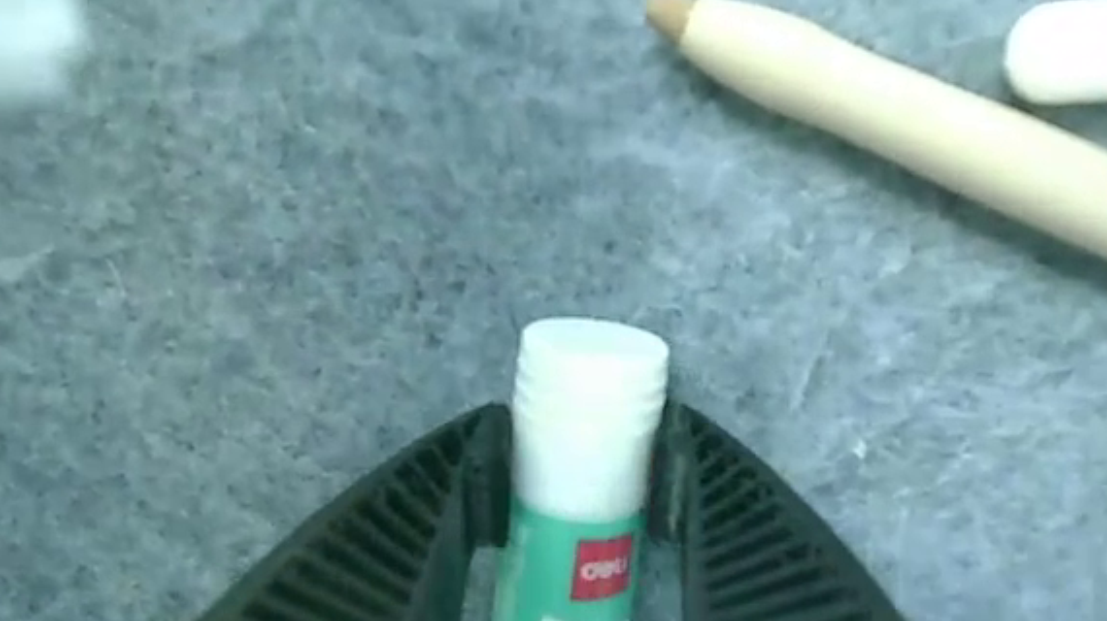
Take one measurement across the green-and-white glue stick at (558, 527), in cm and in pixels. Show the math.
Real size ~ 1.7 cm
Endpoints: (510, 522), (641, 538)
Size in the image = sqrt((641 - 510)**2 + (538 - 522)**2) = 132 px
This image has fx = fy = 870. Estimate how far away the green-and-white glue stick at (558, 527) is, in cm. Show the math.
Distance from the camera = focal length * real size / size in the image = 870 * 1.7 / 132 = 11.2 cm
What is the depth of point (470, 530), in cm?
11.1
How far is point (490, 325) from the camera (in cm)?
12.7
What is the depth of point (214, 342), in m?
0.138
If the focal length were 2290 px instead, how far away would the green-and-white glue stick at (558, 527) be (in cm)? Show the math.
Distance from the camera = focal length * real size / size in the image = 2290 * 1.7 / 132 = 29.5 cm
